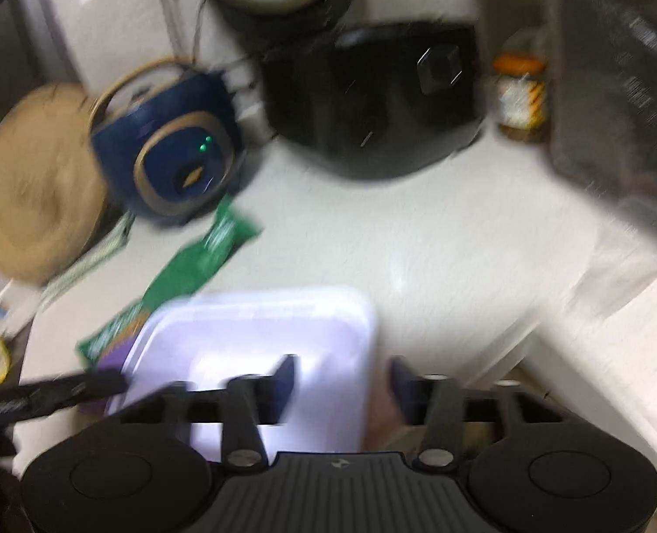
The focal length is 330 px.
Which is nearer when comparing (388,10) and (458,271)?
(458,271)

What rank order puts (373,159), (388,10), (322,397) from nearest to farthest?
(322,397) < (373,159) < (388,10)

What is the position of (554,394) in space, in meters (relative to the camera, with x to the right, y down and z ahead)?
(0.162, 0.090, 0.178)

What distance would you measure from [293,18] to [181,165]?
31.7 cm

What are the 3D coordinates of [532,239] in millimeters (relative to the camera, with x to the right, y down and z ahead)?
(168, -25, 229)

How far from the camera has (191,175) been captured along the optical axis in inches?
13.58

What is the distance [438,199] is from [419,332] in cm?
15.0

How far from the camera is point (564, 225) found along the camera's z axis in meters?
0.228

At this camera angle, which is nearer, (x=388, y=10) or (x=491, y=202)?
(x=491, y=202)

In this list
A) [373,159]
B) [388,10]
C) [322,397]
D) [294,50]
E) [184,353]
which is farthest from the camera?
[388,10]

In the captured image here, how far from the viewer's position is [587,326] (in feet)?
0.536

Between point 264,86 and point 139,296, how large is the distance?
292 mm

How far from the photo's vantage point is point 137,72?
1.021ft

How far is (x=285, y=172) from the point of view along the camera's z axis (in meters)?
0.425

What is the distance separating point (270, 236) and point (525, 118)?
32.9 centimetres

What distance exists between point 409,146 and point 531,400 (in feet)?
0.923

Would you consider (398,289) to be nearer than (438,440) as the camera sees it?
No

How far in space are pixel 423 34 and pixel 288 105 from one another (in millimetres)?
163

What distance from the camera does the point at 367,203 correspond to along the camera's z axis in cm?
32.3

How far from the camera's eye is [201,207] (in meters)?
0.389

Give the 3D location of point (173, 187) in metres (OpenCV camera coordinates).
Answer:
(-0.181, -0.094, 0.339)

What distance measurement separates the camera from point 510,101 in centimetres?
30.5

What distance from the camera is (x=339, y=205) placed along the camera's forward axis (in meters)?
0.333
